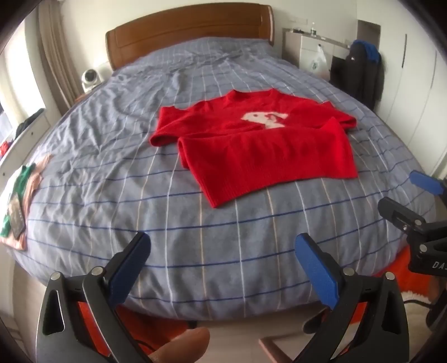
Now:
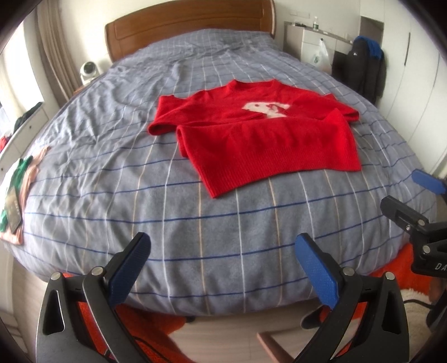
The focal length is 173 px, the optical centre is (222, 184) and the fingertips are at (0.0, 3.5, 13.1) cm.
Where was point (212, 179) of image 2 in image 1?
[212, 190]
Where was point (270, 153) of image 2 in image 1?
[268, 163]
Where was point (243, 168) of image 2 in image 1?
[242, 178]
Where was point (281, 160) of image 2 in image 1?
[279, 170]
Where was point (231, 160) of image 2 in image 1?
[230, 171]
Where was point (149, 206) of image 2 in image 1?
[152, 215]
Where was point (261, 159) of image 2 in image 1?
[259, 169]
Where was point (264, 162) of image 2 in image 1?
[263, 173]
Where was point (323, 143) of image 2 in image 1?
[320, 152]
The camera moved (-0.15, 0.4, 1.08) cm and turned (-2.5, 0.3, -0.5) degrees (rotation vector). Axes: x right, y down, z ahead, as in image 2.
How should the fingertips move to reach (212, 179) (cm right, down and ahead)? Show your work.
In image 1: (212, 190)
Lens distortion: small
With the camera's turn undone = (212, 190) rotated by (2.5, -0.3, 0.5) degrees = (211, 182)
Parallax in y = 182 - 179 = 3 px, too small to triangulate
Depth by eye: about 23.5 cm
Right of the camera = (x - centre x) * depth / focal length = (212 - 222) * 23.5 / 173 = -1.4 cm
Down from the camera = (y - centre y) * depth / focal length = (179 - 184) * 23.5 / 173 = -0.7 cm
From the fingertips = (right, down, depth) - fingertips = (-1.4, -0.7, 23.5) - (0.0, 3.5, 13.1) = (-1.4, -4.2, 10.4) cm
Between the fingers? no
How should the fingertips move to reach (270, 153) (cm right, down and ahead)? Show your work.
In image 1: (268, 163)
Lens distortion: small
With the camera's turn undone = (268, 163) rotated by (2.5, -0.3, 0.5) degrees = (268, 156)
Parallax in y = 156 - 153 = 3 px, too small to triangulate
Depth by eye: about 25.9 cm
Right of the camera: about 7.4 cm
Down from the camera: about -4.9 cm
From the fingertips = (right, down, depth) - fingertips = (7.4, -4.9, 25.9) - (0.0, 3.5, 13.1) = (7.4, -8.4, 12.8) cm
Between the fingers? no
